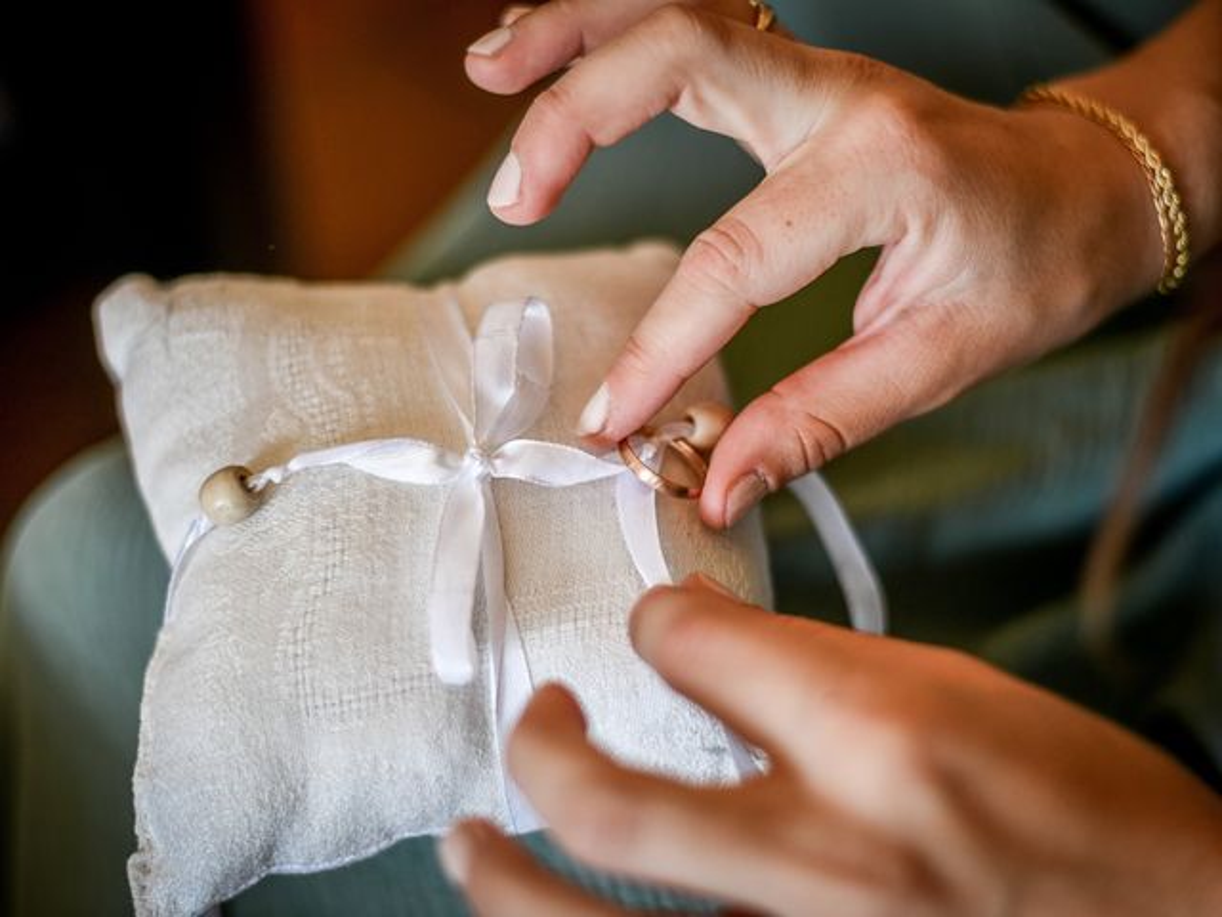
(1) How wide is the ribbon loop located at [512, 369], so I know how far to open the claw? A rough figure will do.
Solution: 17 mm
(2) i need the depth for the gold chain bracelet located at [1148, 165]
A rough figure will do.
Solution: 445 mm
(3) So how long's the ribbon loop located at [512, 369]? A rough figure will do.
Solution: 32 mm
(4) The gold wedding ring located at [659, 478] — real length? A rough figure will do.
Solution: 19 mm
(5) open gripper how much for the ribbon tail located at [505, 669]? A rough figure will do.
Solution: 8 mm
